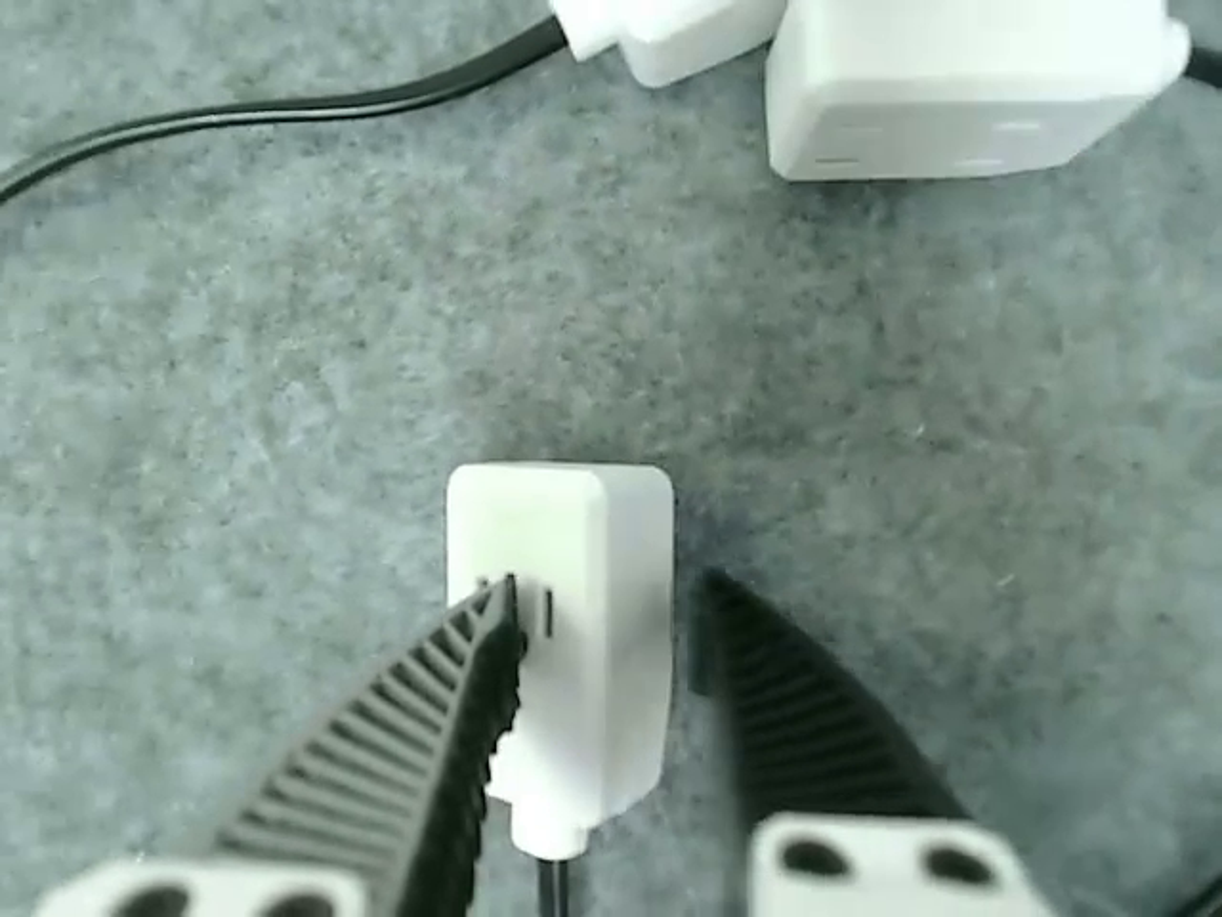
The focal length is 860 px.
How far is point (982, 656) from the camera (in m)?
0.142
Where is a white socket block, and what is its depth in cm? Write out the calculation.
Position in the image: (583, 533)
Endpoints: (560, 465), (560, 858)
Size in pixels = 858 − 465 = 393 px
True size ≈ 5.8 cm
Depth = focal length × true size / size in pixels = 860 × 5.8 / 393 = 12.7 cm
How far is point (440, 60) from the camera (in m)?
0.144
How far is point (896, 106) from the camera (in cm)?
11.6
